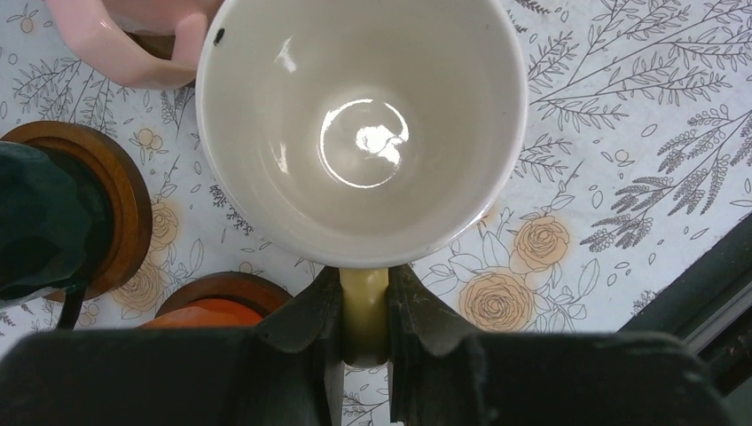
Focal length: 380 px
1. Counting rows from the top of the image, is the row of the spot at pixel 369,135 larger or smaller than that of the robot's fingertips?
Smaller
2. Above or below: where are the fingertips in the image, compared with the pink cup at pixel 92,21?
Below
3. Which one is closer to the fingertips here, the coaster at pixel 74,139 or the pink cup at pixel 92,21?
The pink cup
